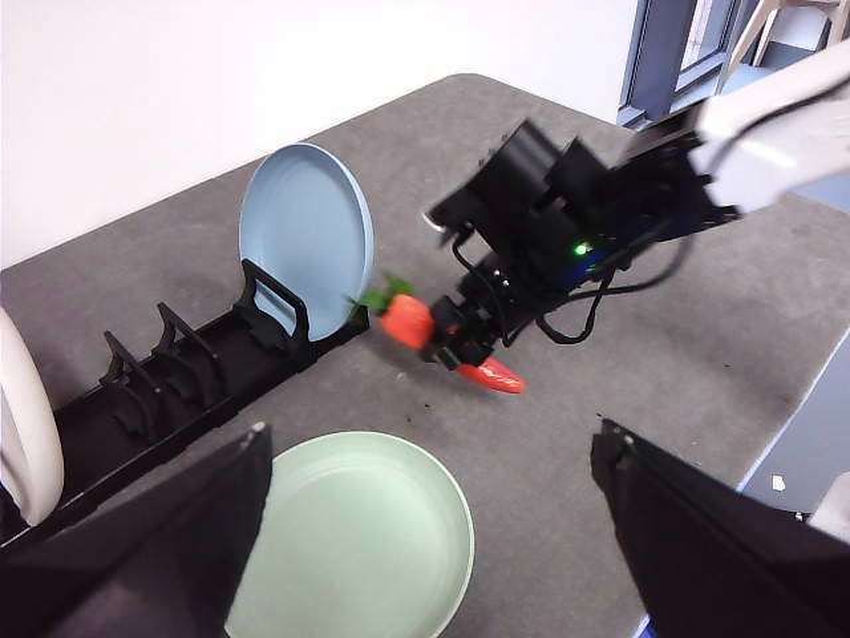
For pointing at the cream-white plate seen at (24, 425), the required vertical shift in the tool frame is down.
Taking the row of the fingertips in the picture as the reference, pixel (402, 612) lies below it.
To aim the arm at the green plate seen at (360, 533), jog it 0.06 m to the left and 0.26 m down.
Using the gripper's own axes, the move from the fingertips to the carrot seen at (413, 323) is 0.02 m to the left, 0.12 m down and 0.38 m forward.
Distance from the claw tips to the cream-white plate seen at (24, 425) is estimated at 0.38 m.
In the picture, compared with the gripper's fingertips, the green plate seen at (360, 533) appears lower.
